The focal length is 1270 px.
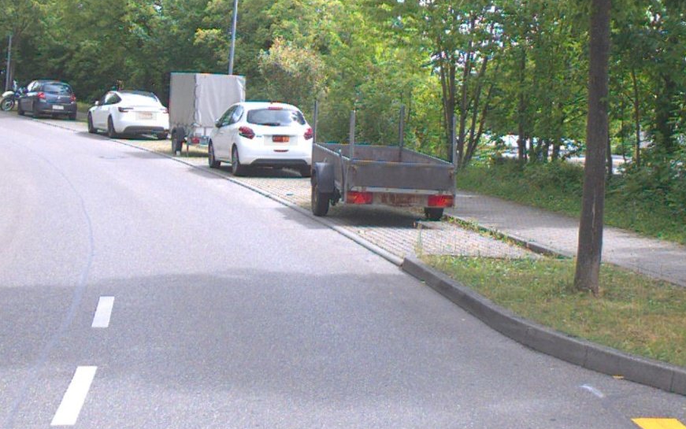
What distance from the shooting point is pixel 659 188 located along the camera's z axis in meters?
18.3

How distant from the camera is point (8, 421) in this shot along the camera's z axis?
6525 mm

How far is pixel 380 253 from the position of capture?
46.4 feet

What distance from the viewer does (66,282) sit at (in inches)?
454

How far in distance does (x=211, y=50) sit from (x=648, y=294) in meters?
38.1

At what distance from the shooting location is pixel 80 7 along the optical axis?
5410 centimetres

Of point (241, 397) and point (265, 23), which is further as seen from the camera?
point (265, 23)

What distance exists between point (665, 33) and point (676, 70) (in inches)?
56.1

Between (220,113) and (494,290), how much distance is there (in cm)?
2221

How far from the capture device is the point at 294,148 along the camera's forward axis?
26.1 meters

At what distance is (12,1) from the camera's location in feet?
194

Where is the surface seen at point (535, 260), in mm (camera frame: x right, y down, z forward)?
(1957, 438, 12980)

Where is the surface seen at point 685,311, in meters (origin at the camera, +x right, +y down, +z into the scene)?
(2.68, 0.72, 10.02)

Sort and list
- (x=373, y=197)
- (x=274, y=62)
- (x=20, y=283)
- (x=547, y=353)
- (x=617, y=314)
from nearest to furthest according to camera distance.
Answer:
(x=547, y=353), (x=617, y=314), (x=20, y=283), (x=373, y=197), (x=274, y=62)

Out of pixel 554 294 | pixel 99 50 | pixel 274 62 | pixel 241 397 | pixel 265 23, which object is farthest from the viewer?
pixel 99 50

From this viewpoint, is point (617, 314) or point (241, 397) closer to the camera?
point (241, 397)

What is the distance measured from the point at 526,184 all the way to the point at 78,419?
16935mm

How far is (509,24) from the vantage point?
24740 mm

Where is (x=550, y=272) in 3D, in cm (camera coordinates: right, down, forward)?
(195, 52, 1199)

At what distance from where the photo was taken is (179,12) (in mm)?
47705

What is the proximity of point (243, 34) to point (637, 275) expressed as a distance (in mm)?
34609

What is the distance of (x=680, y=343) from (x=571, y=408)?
1.76m

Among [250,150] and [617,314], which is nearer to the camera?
[617,314]
